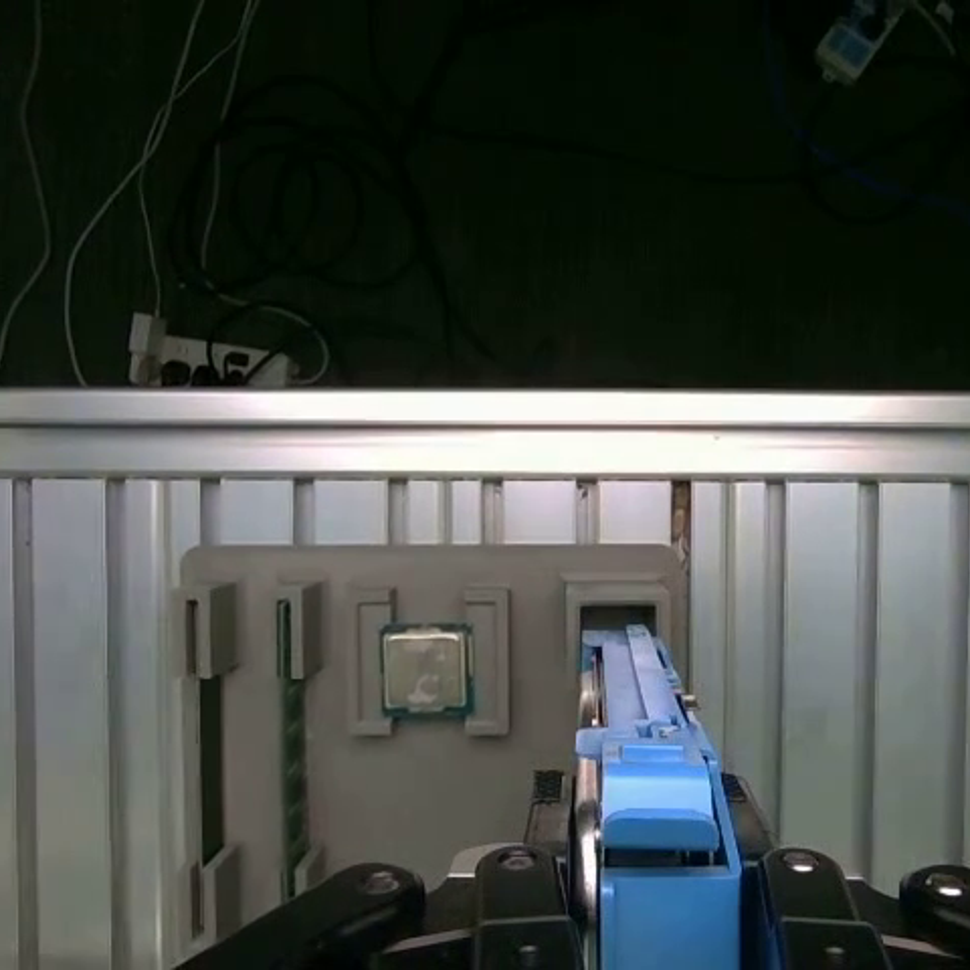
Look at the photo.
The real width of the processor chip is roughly 3.5 centimeters.
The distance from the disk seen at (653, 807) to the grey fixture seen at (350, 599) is 22.7 centimeters.
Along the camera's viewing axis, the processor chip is 31.7 centimeters out.
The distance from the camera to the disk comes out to 12.2 centimeters.
